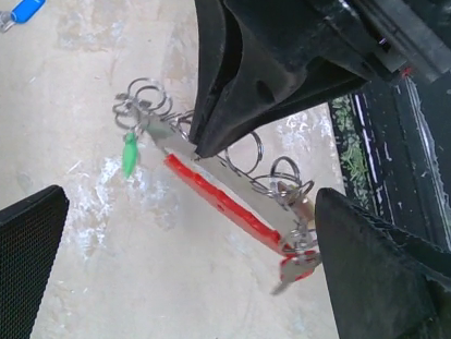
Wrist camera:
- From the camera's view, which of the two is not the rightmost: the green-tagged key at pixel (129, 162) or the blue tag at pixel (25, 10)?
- The blue tag.
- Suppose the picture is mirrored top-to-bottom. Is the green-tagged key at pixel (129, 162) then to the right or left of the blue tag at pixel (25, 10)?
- Right.
